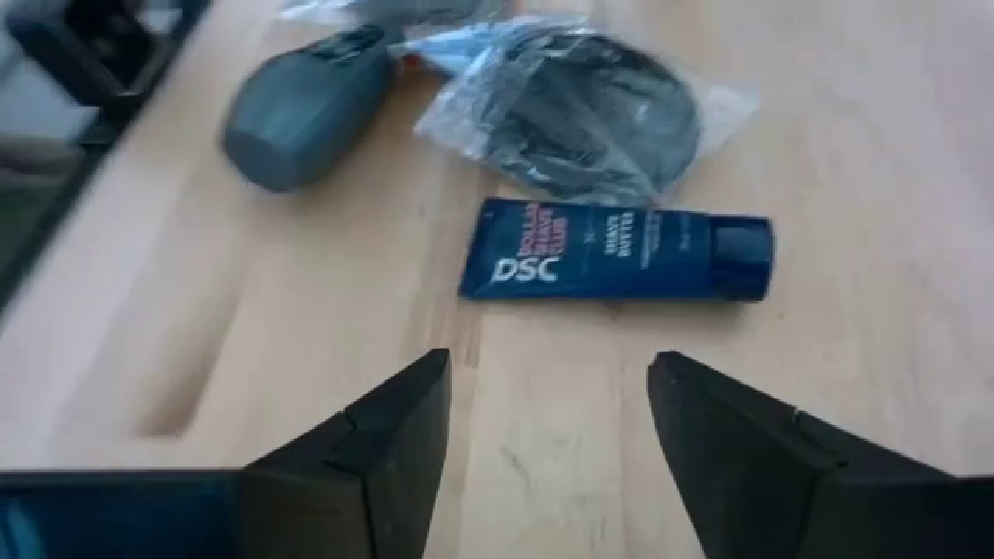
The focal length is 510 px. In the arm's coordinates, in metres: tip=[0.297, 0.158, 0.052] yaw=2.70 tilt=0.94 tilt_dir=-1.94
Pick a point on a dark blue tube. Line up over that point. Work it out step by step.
Dark blue tube: pixel (612, 255)
Going straight down, the gripper lands at: (553, 444)
Gap right in the image ≈ 0.022 m
Gap up in the image ≈ 0.054 m
Image right, in the arm's axes = (cos(yaw), sin(yaw)) = (cos(2.70), sin(2.70)) = (-0.904, 0.427)
Image up, in the arm's axes = (-sin(yaw), cos(yaw)) = (-0.427, -0.904)
Move = gap right * image right + gap up * image up = 0.022 * (-0.904, 0.427) + 0.054 * (-0.427, -0.904) = (-0.043, -0.039) m
Goal = tip + move = (0.297, 0.158) + (-0.043, -0.039) = (0.254, 0.119) m
Length of the move = sqrt((-0.043)^2 + (-0.039)^2) = 0.058 m
Lined up before the move (within 0.02 m)? 0.058 >= 0.02, so no
